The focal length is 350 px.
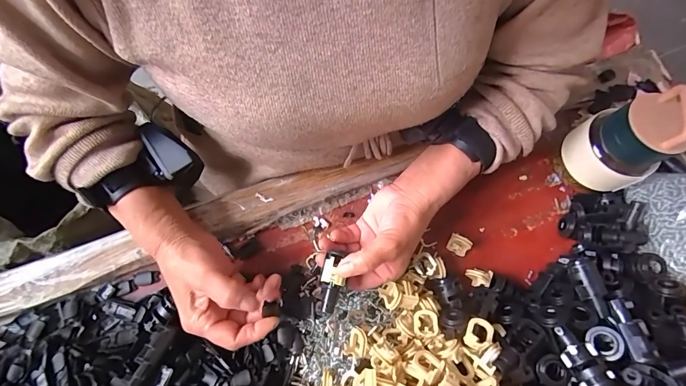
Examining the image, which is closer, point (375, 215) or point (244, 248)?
point (375, 215)

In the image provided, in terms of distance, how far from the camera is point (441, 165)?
1.048 ft

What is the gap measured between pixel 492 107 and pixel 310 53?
0.187 meters

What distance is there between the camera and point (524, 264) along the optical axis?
38.3cm

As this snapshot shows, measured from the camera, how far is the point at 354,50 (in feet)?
0.750

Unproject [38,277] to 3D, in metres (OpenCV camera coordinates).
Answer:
(-0.296, 0.082, 0.340)

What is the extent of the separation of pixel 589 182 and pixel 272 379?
1.249 feet

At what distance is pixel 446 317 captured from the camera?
0.329 metres

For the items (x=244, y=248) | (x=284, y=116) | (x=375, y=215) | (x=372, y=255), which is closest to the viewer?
(x=284, y=116)

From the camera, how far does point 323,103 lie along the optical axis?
0.813ft

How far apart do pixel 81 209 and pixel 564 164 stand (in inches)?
21.20

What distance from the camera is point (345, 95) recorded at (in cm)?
24.7

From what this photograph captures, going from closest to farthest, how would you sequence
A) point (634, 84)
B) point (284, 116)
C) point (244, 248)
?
1. point (284, 116)
2. point (244, 248)
3. point (634, 84)

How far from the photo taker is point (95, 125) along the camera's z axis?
0.305m

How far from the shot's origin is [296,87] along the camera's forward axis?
0.238 meters

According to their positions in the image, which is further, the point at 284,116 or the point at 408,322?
the point at 408,322

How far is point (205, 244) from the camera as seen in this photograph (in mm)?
304

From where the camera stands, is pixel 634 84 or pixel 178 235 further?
pixel 634 84

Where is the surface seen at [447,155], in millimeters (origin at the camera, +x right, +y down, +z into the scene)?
(96, -34, 322)

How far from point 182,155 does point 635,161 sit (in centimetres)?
43.6

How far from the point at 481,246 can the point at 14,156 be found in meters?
0.772

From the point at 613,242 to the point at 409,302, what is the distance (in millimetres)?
212

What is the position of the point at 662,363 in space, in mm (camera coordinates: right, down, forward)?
(272, 145, 297)
